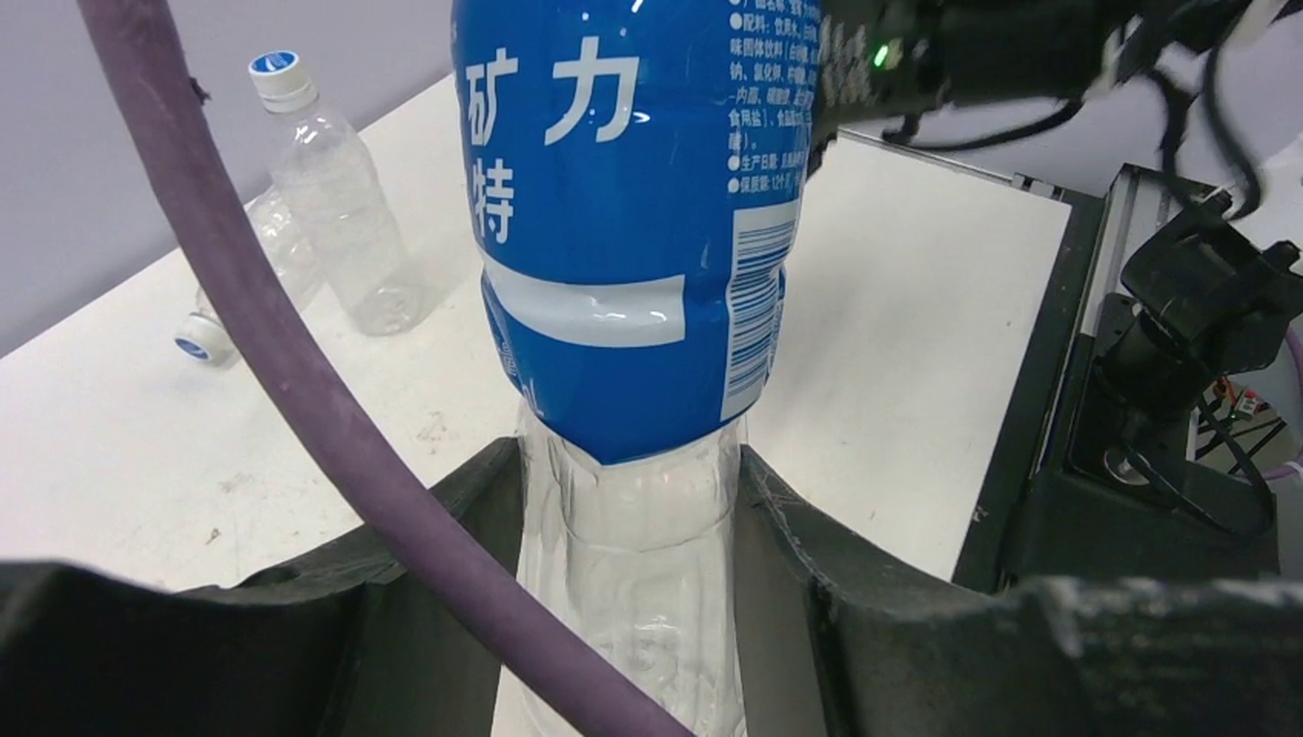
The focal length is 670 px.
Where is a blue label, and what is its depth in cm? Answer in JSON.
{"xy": [635, 103], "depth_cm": 8.3}
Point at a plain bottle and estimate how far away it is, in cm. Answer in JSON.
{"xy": [323, 168], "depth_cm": 42.9}
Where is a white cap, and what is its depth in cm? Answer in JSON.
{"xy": [283, 83], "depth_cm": 38.6}
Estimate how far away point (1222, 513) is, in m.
0.42
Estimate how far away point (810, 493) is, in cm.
44.4
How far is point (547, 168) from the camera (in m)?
0.09
